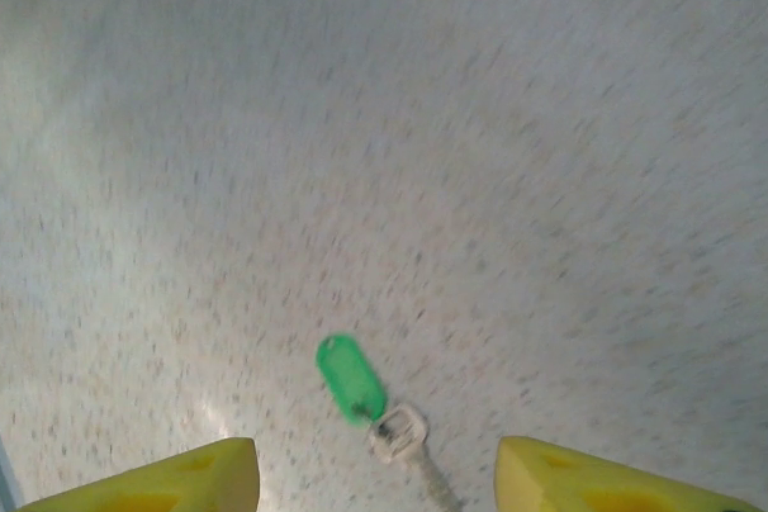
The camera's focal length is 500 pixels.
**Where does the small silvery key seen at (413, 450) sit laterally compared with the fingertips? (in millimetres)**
right 19 mm

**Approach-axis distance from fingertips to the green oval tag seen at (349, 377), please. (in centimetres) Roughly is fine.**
13 cm

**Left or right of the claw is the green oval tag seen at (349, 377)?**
left

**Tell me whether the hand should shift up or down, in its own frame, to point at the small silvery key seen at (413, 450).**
down

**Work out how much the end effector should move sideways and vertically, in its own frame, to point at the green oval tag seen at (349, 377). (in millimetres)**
left 11 mm / down 79 mm

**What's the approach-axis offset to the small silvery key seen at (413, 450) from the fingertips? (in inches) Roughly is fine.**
4 in

